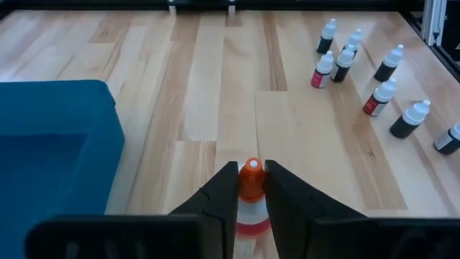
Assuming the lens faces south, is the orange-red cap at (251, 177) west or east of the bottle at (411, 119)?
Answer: East
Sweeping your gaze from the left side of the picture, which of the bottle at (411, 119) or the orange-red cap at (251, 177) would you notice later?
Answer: The bottle
